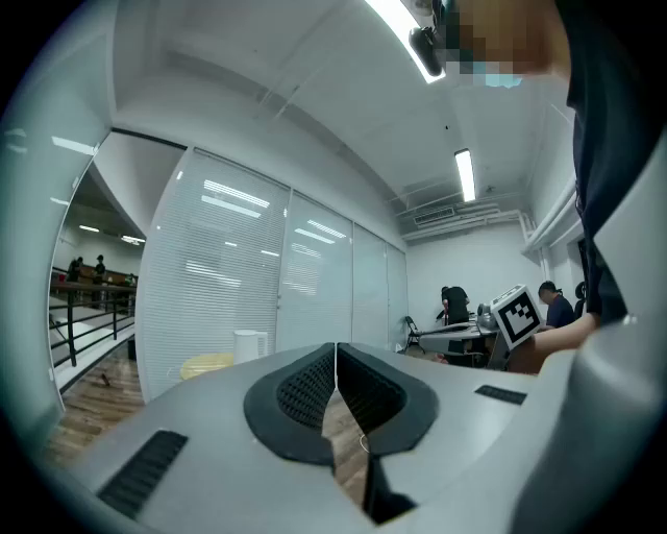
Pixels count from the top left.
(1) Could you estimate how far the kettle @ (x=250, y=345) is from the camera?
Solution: 77.9 cm.
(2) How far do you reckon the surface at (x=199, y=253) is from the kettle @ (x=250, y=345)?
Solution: 86.7 cm.
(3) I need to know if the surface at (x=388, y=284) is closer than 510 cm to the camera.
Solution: Yes.
